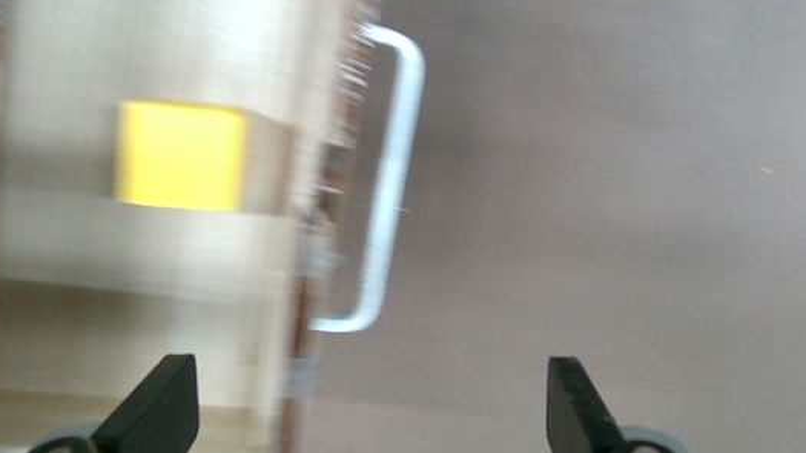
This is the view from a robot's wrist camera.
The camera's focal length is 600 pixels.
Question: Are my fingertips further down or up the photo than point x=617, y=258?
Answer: Down.

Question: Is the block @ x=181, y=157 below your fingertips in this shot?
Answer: No.

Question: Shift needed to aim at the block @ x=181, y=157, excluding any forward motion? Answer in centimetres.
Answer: 9.9 centimeters to the left, then 5.5 centimeters up.

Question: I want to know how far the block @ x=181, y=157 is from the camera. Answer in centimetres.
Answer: 28.5 centimeters.

